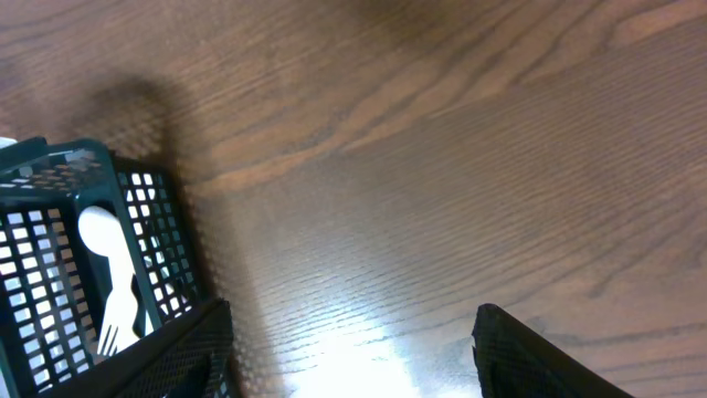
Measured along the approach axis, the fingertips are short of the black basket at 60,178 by 188 mm.
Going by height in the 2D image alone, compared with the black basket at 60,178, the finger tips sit lower.
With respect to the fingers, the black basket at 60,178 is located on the left.
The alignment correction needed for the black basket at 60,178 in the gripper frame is 230 mm to the left and 32 mm down.
